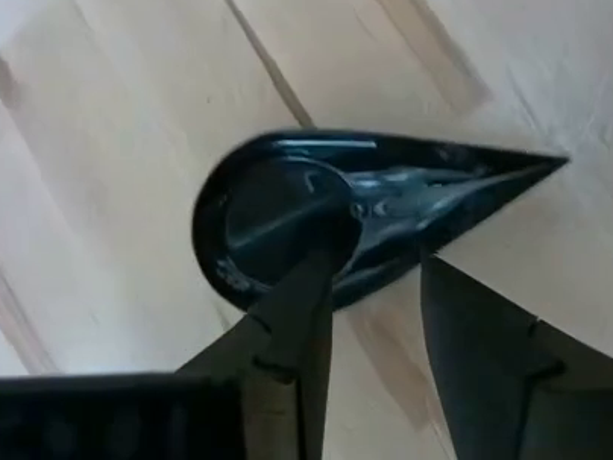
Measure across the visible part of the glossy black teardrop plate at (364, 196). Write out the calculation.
Real size: about 3.9 cm
Edges: (378, 134), (380, 288)
Size in the image = sqrt((380 - 378)^2 + (288 - 134)^2) = 154 px
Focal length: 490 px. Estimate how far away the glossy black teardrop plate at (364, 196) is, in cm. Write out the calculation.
Distance from the camera = focal length * real size / size in the image = 490 * 3.9 / 154 = 12.4 cm
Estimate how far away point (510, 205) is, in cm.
12.6
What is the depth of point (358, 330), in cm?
13.7
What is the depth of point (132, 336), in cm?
15.6
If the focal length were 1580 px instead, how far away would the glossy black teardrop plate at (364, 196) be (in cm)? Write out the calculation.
Distance from the camera = focal length * real size / size in the image = 1580 * 3.9 / 154 = 40.0 cm
